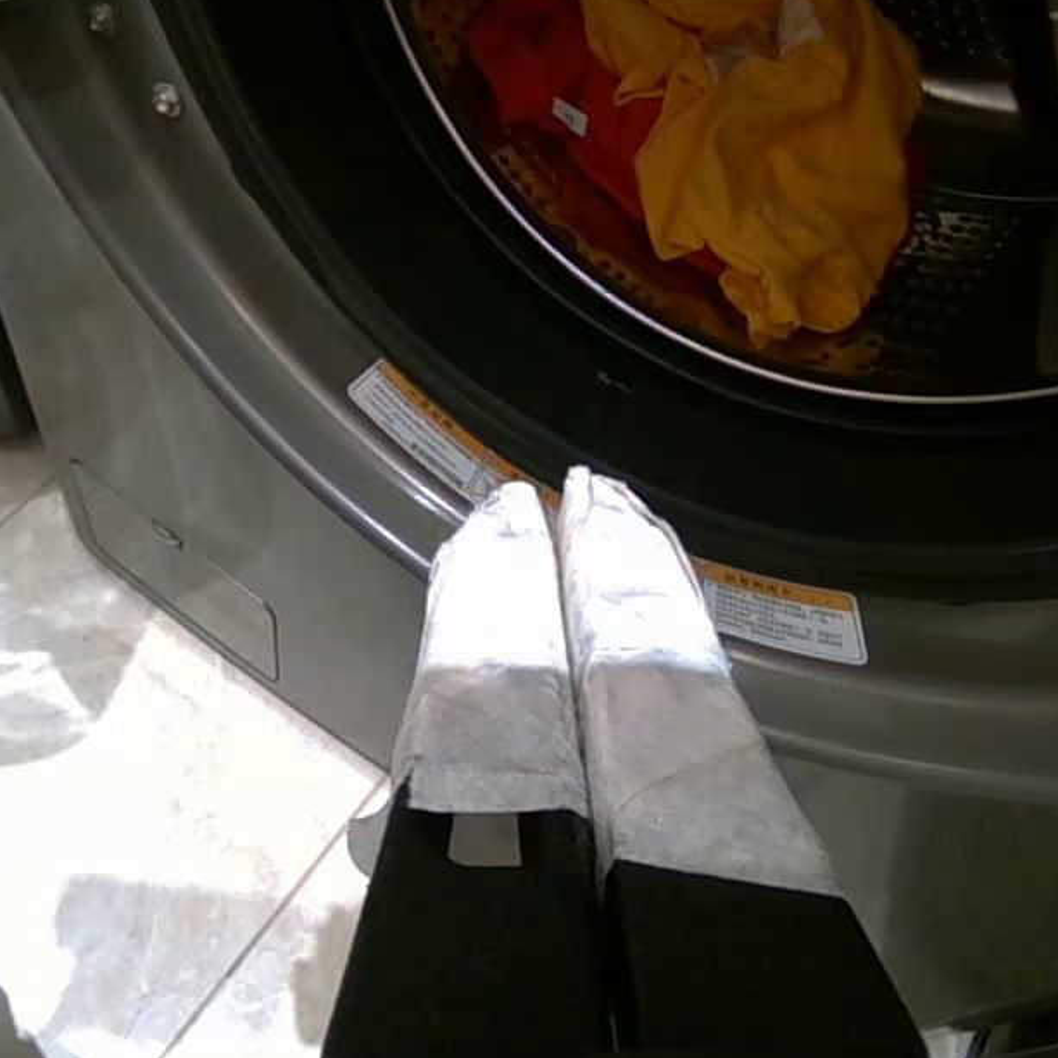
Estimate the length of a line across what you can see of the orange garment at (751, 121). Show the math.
Actual span ≈ 16.4 cm
Edge pixels: (638, 157), (917, 69)
Apparent span = √((917 - 638)² + (157 - 69)²) = 293 px
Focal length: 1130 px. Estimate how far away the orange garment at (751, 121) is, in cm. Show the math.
Depth = focal length × actual span / apparent span = 1130 × 16.4 / 293 = 63.2 cm
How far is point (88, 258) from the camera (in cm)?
48.8
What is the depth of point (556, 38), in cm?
61.0
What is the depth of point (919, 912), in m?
0.54
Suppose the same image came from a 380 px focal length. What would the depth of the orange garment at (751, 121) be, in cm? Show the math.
Depth = focal length × actual span / apparent span = 380 × 16.4 / 293 = 21.3 cm
